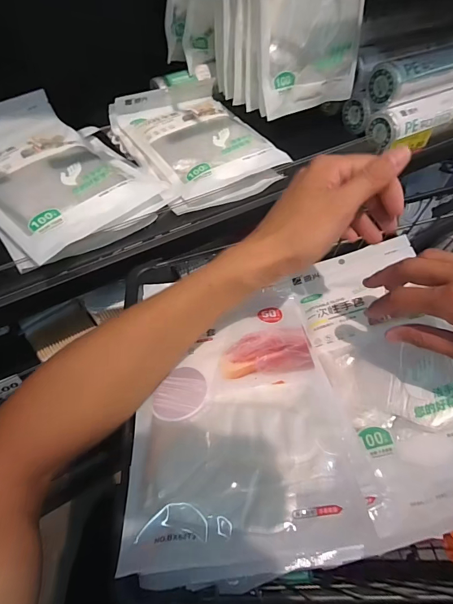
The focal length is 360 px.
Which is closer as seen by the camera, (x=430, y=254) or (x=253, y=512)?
(x=253, y=512)

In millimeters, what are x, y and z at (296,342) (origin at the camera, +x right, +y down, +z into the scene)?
(68, 40, 344)

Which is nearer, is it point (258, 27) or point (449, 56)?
point (258, 27)

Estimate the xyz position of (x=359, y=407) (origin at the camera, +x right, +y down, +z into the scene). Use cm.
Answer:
(13.2, 10.5, 35.4)

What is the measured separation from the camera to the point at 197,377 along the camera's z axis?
0.32 meters

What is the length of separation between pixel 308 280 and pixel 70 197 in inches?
11.70

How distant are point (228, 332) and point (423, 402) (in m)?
0.19

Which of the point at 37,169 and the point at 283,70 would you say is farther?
the point at 283,70

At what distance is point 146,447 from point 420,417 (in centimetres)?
24.6

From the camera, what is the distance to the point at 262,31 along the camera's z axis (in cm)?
42.6

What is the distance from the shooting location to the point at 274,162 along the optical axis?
46.9cm

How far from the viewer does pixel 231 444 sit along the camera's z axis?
274 mm

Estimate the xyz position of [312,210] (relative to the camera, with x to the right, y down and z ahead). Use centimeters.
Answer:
(6.2, -6.6, 25.9)

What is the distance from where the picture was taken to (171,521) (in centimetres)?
24.3

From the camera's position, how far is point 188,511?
246 millimetres

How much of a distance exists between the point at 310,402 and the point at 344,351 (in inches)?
4.40

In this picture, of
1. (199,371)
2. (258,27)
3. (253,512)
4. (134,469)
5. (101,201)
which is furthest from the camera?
(258,27)

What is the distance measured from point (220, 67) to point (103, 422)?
0.51 m

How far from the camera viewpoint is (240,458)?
0.27 meters

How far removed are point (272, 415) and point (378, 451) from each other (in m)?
0.12

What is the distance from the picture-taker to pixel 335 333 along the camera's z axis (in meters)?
0.40

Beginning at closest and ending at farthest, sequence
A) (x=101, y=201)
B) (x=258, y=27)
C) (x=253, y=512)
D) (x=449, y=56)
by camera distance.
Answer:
1. (x=253, y=512)
2. (x=101, y=201)
3. (x=258, y=27)
4. (x=449, y=56)

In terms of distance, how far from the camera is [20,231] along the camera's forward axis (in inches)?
14.27
